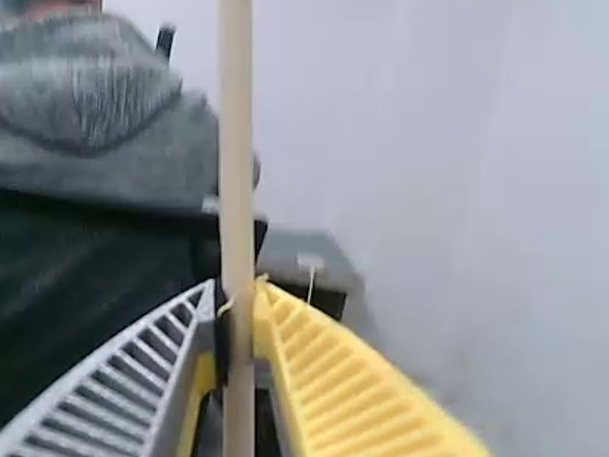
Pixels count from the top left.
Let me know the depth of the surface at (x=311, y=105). 1.898 m
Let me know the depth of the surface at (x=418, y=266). 1.727 m
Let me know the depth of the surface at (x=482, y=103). 1.540 m
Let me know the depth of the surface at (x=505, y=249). 1.429 m
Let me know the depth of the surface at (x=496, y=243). 1.461 m
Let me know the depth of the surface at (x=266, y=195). 1.917 m
